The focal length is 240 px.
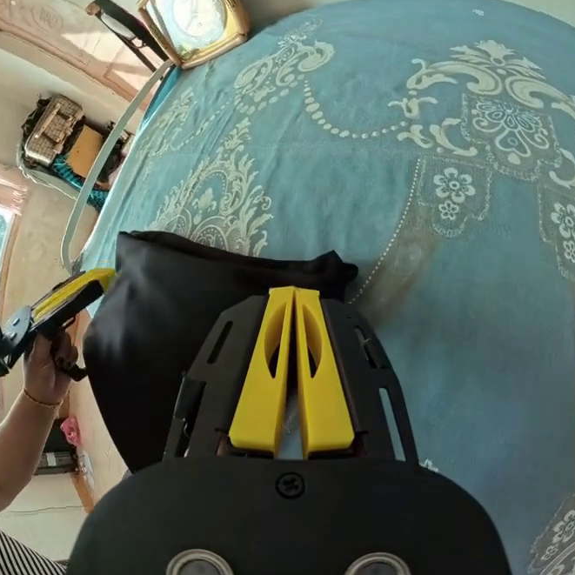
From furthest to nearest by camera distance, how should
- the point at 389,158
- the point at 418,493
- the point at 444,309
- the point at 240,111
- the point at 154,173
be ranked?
the point at 154,173, the point at 240,111, the point at 389,158, the point at 444,309, the point at 418,493

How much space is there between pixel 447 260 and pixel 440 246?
16mm

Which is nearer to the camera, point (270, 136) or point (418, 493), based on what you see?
point (418, 493)

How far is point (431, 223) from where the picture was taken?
219mm

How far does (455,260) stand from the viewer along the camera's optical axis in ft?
0.65

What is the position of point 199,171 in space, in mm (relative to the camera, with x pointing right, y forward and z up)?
(-186, 464, 245)

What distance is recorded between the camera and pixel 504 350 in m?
0.16

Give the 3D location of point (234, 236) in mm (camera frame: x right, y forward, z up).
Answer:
(-80, 358, 78)

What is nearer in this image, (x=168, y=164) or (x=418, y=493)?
(x=418, y=493)

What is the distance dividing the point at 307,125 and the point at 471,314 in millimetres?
351

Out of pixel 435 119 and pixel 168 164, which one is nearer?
pixel 435 119

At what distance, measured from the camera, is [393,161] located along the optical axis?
255 mm

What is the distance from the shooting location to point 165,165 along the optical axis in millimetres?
571

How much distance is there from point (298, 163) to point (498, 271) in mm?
287

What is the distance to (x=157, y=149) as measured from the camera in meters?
0.65

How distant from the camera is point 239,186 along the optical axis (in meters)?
0.38

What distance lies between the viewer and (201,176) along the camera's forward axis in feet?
1.50

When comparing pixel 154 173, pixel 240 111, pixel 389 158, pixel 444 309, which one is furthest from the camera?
pixel 154 173

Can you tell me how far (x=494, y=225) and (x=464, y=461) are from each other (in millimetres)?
225

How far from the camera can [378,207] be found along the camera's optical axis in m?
0.25

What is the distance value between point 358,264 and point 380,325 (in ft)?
0.23

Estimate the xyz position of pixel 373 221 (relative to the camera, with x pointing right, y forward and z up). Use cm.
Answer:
(9.5, 25.3, 7.4)

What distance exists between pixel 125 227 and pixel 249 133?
0.46 metres
